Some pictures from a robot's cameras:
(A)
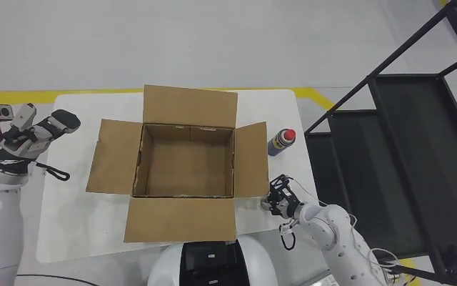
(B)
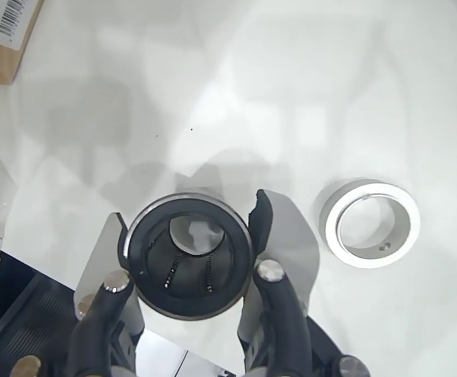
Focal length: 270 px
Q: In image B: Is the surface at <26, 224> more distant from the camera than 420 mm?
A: no
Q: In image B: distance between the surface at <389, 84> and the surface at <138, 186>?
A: 154 mm
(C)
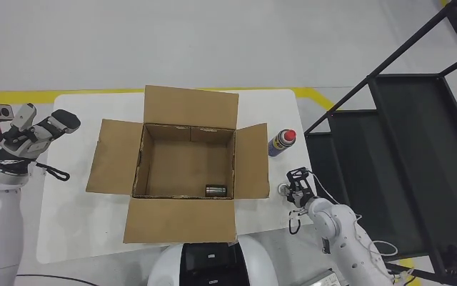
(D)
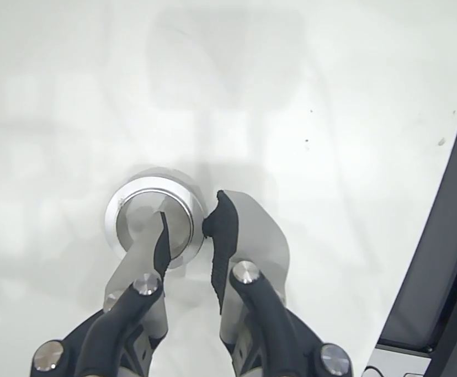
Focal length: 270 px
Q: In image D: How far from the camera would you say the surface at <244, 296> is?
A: 80 mm
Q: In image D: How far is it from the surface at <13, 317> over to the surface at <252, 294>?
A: 152 mm
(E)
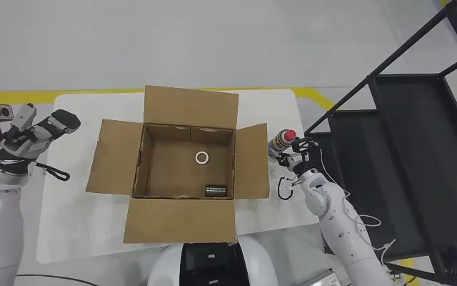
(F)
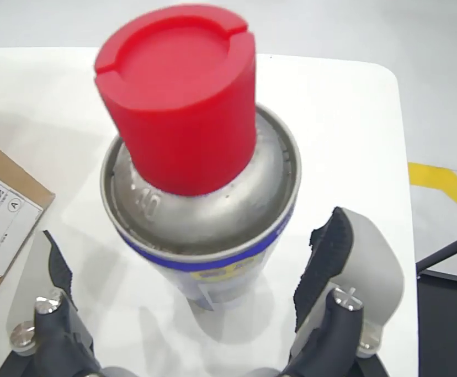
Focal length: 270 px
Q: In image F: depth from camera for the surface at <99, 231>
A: 239 mm
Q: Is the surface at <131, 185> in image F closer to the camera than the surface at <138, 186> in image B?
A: yes
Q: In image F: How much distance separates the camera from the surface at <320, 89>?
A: 323 mm
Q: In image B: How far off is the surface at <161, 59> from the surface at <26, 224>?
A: 154 mm
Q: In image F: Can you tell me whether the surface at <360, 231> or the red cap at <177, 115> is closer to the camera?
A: the red cap at <177, 115>
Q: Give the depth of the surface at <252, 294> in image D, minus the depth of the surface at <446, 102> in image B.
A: -65 mm
